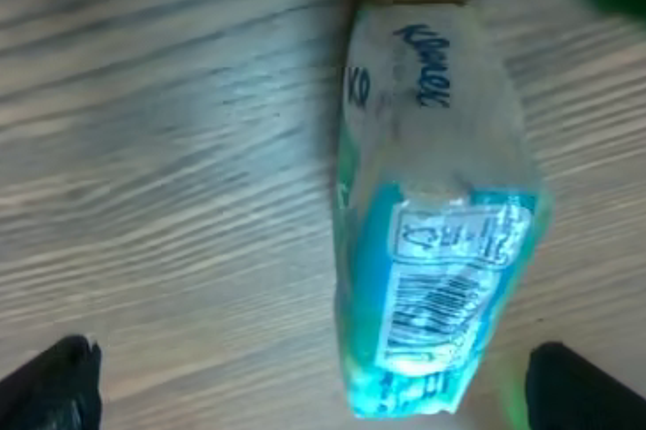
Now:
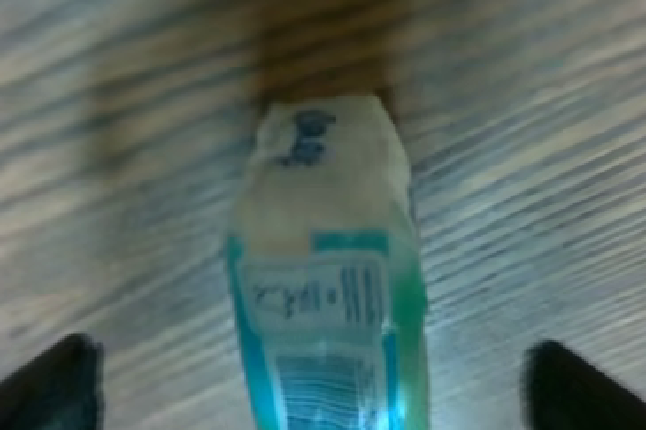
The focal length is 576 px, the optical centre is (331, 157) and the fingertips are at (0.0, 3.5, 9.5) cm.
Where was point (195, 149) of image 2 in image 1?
[274, 39]
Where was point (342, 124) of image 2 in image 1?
[456, 53]
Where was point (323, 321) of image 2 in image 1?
[456, 252]
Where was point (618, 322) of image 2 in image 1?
[614, 207]
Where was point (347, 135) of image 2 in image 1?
[466, 70]
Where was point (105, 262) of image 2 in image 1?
[168, 138]
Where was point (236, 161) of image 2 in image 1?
[315, 54]
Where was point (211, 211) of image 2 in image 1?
[280, 98]
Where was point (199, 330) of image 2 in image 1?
[251, 198]
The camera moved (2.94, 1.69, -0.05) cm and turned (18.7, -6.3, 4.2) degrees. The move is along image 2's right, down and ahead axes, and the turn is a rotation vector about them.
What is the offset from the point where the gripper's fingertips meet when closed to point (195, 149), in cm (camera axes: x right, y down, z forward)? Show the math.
In image 1: (274, 39)
Lens distortion: small
Corrected for the turn = (274, 39) rotated by (-18.7, 6.3, -4.2) degrees = (337, 231)
Disparity in x = 337 - 195 = 142 px
Pixels from centre = 337 - 331 = 6 px
Depth = (focal length * move right - pixels from centre * move ahead) / disparity = (576 * 2.94 - 6 * (-0.05)) / 142 = (1693.44 - (-0.3)) / 142 = 1693.74 / 142 = 11.9 cm
Right of the camera = (x - centre x) * depth / focal length = (195 - 331) * 11.9 / 576 = -2.8 cm
Down from the camera = (y - centre y) * depth / focal length = (149 - 157) * 11.9 / 576 = -0.2 cm
From the fingertips = (right, down, depth) - fingertips = (-2.8, -0.2, 11.9) - (0.0, 3.5, 9.5) = (-2.8, -3.7, 2.4) cm
Would closing now pinch that exact spot? no
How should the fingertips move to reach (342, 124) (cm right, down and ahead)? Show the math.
In image 1: (456, 53)
Lens distortion: small
Corrected for the turn = (456, 53) rotated by (-18.7, 6.3, -4.2) degrees = (522, 231)
Disparity in x = 522 - 342 = 180 px
Pixels from centre = 522 - 331 = 191 px
Depth = (focal length * move right - pixels from centre * move ahead) / disparity = (576 * 2.94 - 191 * (-0.05)) / 180 = (1693.44 - (-9.55)) / 180 = 1702.99 / 180 = 9.5 cm
Right of the camera = (x - centre x) * depth / focal length = (342 - 331) * 9.5 / 576 = 0.2 cm
Down from the camera = (y - centre y) * depth / focal length = (124 - 157) * 9.5 / 576 = -0.5 cm
From the fingertips = (right, down, depth) - fingertips = (0.2, -0.5, 9.5) - (0.0, 3.5, 9.5) = (0.2, -4.0, 0.0) cm
Would closing now pinch that exact spot? no
